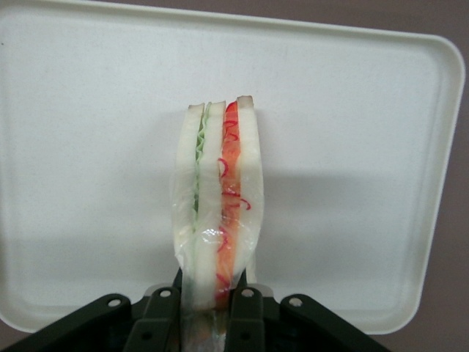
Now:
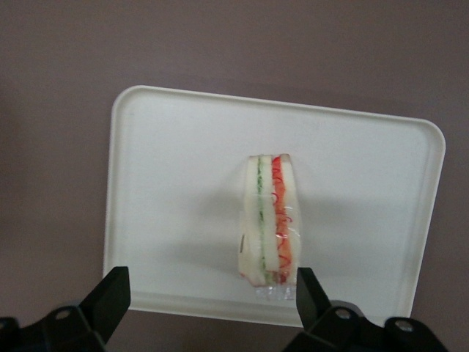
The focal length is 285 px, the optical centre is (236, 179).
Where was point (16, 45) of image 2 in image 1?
out of view
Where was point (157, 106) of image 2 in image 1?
[42, 30]
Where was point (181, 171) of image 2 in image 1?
[92, 130]
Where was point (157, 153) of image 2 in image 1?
[52, 105]
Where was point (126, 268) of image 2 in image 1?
on the gripper
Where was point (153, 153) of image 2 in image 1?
[46, 105]
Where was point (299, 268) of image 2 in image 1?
on the gripper
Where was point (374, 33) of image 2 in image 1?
out of view
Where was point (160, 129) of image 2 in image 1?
[51, 67]
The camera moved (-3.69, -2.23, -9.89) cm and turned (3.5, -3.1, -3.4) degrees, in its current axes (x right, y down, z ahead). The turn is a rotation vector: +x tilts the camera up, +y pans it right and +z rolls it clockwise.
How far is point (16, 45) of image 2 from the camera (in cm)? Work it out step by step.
In image 1: out of view, so can't triangulate
Depth by eye: about 31.8 cm
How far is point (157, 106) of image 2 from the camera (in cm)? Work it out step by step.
In image 1: (42, 30)
Lens distortion: small
Corrected for the turn = (42, 30) rotated by (-3.5, 3.1, 3.4) degrees = (77, 46)
Disparity in x = 77 - 157 = -80 px
Pixels from centre = 77 - 236 = -159 px
Depth = (focal length * move right - pixels from centre * move ahead) / disparity = (285 * (-3.69) - (-159) * (-9.89)) / (-80) = (-1051.65 - 1572.51) / (-80) = -2624.16 / (-80) = 32.8 cm
